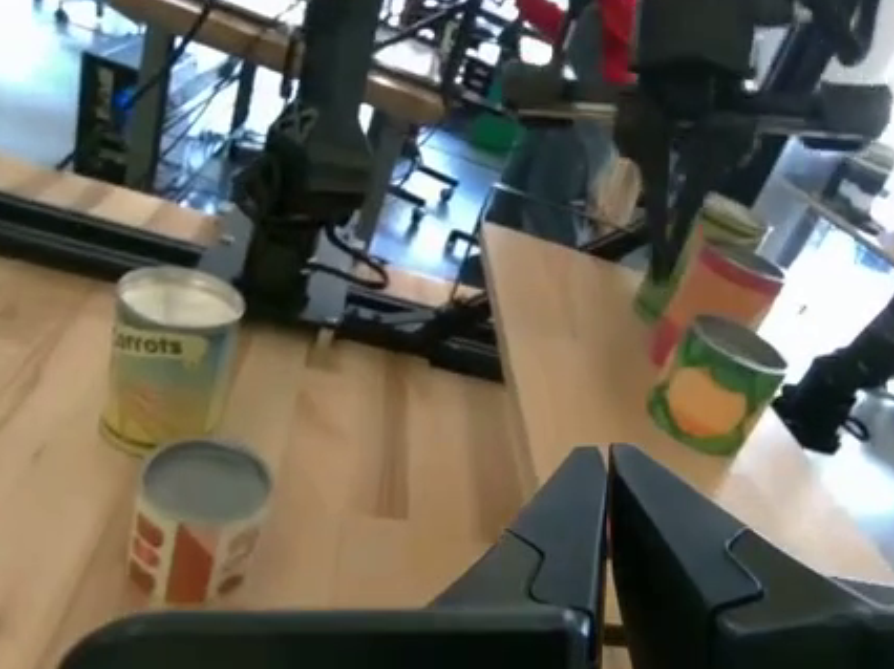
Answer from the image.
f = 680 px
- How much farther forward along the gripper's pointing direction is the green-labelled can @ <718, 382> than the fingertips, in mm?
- 241 millimeters
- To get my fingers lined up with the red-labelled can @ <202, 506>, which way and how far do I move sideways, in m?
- 0.177 meters to the left
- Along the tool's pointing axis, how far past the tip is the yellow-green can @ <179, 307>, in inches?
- 11.0 inches
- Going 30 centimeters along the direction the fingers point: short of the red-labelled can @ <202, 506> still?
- no
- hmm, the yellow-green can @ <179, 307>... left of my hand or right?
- left
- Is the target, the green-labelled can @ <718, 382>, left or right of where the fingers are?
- right
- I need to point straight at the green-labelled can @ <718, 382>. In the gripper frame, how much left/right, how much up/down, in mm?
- 83 millimeters to the right; 81 millimeters down
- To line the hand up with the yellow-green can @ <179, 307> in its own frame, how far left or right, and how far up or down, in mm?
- 220 millimeters to the left; 50 millimeters down
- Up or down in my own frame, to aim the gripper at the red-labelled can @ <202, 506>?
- down
